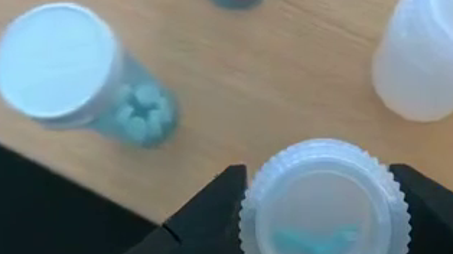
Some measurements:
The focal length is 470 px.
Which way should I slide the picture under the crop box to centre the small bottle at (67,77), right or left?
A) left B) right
B) right
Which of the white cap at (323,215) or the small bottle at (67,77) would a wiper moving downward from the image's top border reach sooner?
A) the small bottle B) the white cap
A) the small bottle
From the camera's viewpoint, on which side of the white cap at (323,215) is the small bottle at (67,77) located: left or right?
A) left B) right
A) left
